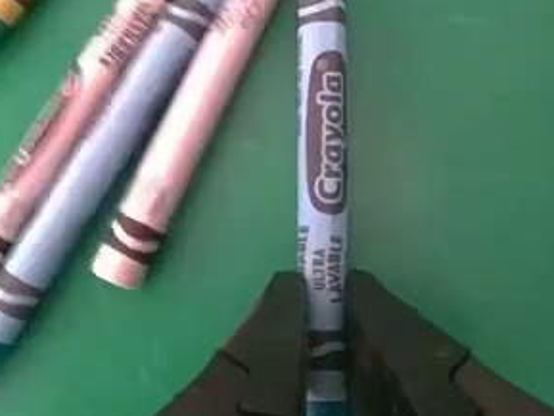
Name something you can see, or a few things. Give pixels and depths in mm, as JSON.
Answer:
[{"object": "blue paper-wrapped crayon", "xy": [321, 133], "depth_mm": 105}]

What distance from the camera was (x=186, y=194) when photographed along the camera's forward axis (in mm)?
117

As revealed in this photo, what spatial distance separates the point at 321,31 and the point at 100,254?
55mm

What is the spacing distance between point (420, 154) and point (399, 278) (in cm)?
2.3

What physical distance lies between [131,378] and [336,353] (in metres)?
0.040

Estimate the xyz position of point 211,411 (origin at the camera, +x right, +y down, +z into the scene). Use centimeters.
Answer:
(-0.6, 2.0, 6.2)

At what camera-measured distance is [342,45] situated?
4.27 inches

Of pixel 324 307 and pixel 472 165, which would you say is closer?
pixel 324 307

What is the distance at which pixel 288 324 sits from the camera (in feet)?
0.276

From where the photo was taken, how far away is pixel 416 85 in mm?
117

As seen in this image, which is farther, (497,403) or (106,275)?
(106,275)

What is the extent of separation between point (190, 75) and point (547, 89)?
6.6cm

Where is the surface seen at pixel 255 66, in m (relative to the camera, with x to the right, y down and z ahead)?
(-0.004, -0.027, 0.119)

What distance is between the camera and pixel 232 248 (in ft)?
0.376

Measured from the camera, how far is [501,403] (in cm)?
6.4

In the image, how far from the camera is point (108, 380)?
0.369ft

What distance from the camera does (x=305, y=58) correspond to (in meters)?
0.108
